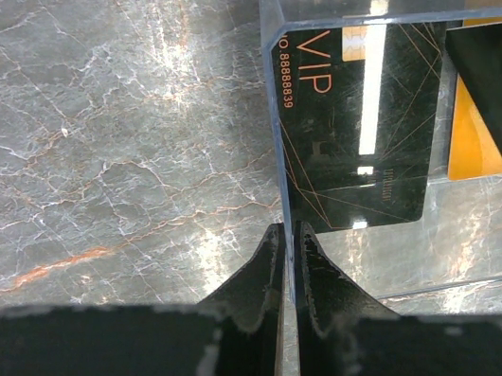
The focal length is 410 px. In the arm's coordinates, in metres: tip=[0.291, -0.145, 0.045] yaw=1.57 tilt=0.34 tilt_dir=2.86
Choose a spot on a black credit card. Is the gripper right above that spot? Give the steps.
Black credit card: at (358, 73)
Where the gripper would land: (288, 217)
Gap right in the image ~ 0.022 m
Gap up in the image ~ 0.056 m
Image right, in the arm's axes = (cos(yaw), sin(yaw)) = (cos(1.57), sin(1.57)) = (0.001, 1.000)
Image up, in the arm's axes = (-sin(yaw), cos(yaw)) = (-1.000, 0.001)
Move = gap right * image right + gap up * image up = 0.022 * (0.001, 1.000) + 0.056 * (-1.000, 0.001) = (-0.056, 0.022) m
New position = tip + move = (0.291, -0.145) + (-0.056, 0.022) = (0.235, -0.123) m
Distance to move = sqrt((-0.056)**2 + 0.022**2) = 0.060 m
Lined up (within 0.02 m)? 0.060 >= 0.02, so no
